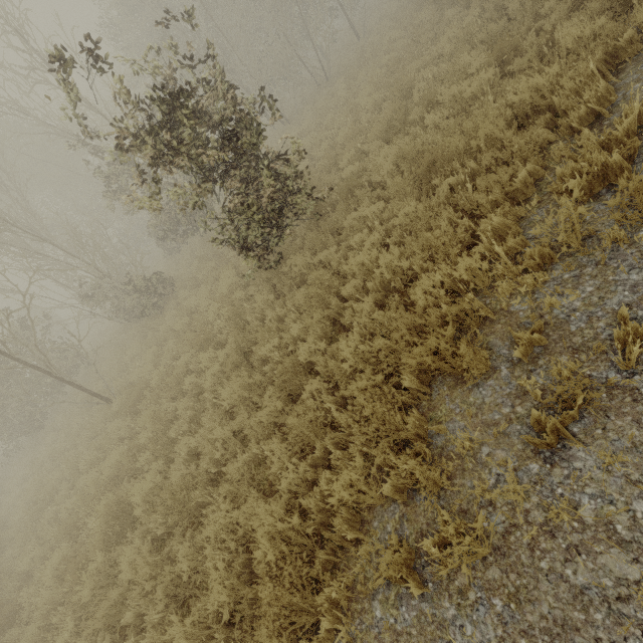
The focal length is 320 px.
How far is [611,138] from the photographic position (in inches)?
143

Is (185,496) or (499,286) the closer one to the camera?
(499,286)

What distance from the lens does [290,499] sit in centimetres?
391

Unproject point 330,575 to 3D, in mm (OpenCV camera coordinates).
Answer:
(83, 2455, 3111)

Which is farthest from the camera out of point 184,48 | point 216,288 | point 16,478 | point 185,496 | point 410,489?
point 184,48

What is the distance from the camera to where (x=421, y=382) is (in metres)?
3.68

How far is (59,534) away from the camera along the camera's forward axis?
715 centimetres

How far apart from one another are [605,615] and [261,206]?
21.6 ft

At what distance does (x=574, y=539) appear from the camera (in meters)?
2.22

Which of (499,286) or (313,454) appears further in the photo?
(313,454)

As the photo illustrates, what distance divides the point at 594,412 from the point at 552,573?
3.87 ft

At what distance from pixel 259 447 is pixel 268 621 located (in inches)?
86.6

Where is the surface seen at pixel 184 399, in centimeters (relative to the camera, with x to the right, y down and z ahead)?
(-311, 177, 729)

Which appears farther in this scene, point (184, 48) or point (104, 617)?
point (184, 48)

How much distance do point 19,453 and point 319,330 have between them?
20969 mm

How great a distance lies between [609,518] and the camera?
216 cm

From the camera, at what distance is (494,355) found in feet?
11.0

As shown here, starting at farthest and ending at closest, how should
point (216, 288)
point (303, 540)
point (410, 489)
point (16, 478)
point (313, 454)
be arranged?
point (16, 478) → point (216, 288) → point (313, 454) → point (303, 540) → point (410, 489)

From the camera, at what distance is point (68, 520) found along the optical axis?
23.5 ft

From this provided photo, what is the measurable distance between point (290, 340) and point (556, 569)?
454 centimetres

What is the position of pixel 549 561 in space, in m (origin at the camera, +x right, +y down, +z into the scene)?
(1.58, 1.67, 2.24)

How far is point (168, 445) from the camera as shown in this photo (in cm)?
679

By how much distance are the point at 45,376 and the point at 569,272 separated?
20.3m
